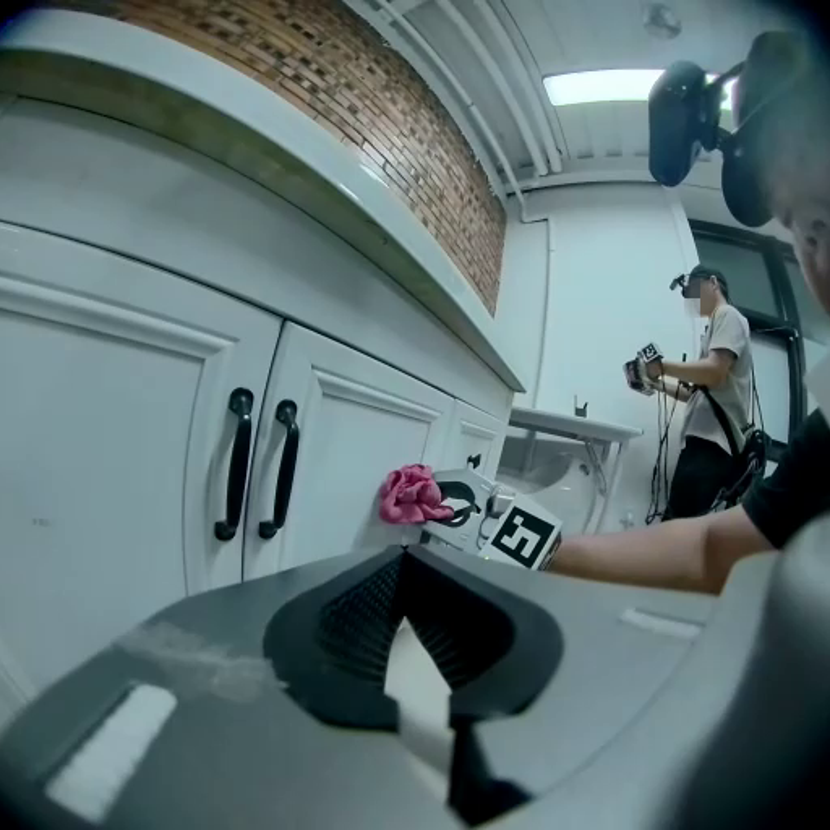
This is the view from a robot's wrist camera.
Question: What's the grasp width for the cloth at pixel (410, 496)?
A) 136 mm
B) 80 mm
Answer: B)

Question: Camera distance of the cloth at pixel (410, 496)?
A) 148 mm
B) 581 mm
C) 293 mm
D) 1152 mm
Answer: C)

